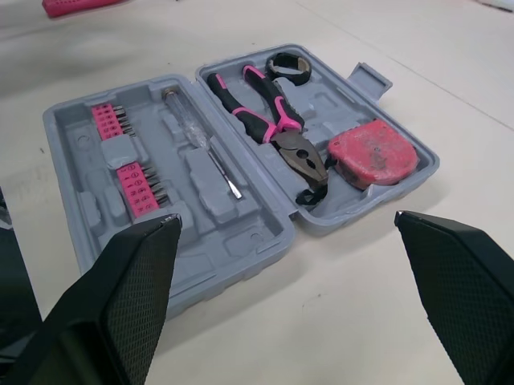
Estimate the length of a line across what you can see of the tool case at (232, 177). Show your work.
Physical span ~ 24.9 cm
Edges: (68, 223), (406, 130)
Apparent span = sqrt((406 - 68)**2 + (223 - 130)**2) = 351 px
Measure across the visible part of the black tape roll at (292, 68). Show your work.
Physical span ~ 4.4 cm
Edges: (266, 62), (310, 73)
Apparent span = sqrt((310 - 266)**2 + (73 - 62)**2) = 45 px
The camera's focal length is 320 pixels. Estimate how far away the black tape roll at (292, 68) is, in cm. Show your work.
Distance = focal length * physical span / apparent span = 320 * 4.4 / 45 = 31.3 cm
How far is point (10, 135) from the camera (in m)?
0.258
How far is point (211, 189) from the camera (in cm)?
21.4
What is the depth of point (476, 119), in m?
0.295
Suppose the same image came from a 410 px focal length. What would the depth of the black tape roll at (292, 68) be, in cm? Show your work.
Distance = focal length * physical span / apparent span = 410 * 4.4 / 45 = 40.1 cm
